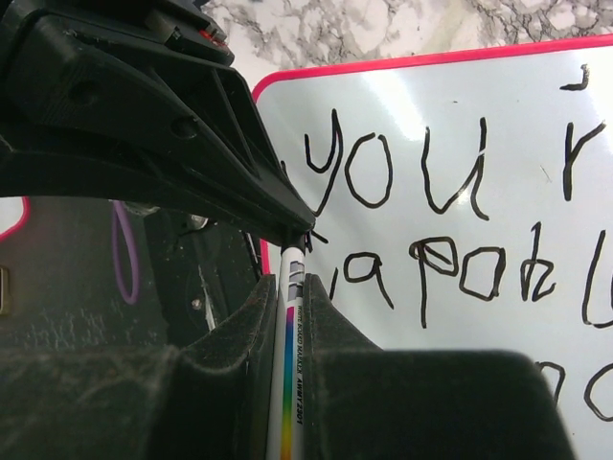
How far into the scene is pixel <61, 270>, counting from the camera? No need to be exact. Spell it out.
Fifty centimetres

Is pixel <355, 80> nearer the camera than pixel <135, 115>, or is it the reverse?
Pixel <135, 115>

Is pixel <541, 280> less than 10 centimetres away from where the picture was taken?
No

